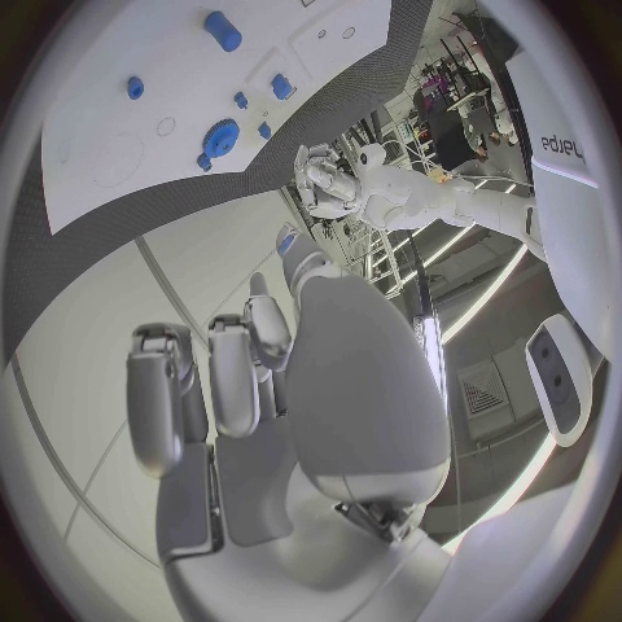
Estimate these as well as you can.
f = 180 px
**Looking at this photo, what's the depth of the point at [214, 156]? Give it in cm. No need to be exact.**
22 centimetres from the camera.

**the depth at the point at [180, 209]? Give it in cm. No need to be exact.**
It's about 31 centimetres away.

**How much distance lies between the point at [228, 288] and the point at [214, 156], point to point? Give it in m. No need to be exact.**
Around 1.03 metres, point to point.

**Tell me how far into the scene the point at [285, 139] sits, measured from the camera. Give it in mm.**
The point at [285, 139] sits about 374 millimetres away.

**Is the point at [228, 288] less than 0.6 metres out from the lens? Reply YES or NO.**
NO.

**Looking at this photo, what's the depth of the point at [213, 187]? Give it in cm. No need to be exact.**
The depth is 35 centimetres.

